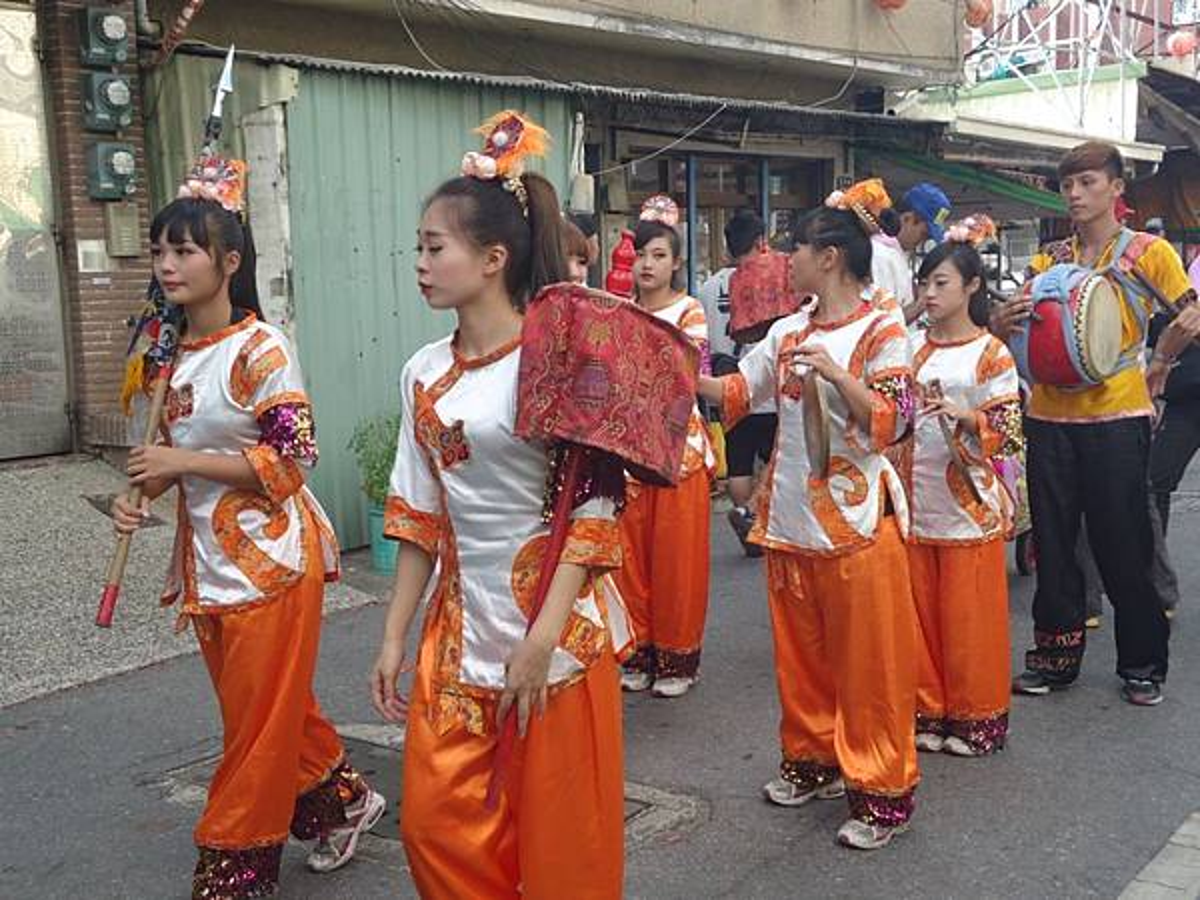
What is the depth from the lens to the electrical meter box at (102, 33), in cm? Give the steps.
Edges: (105, 8), (105, 67)
True size parallel to the image plane ≈ 32.7 cm
Size in pixels = 67 - 8 = 59 px
Focal length ≈ 1340 px
Depth = focal length · true size / size in pixels = 1340 · 32.7 / 59 = 742.7 cm
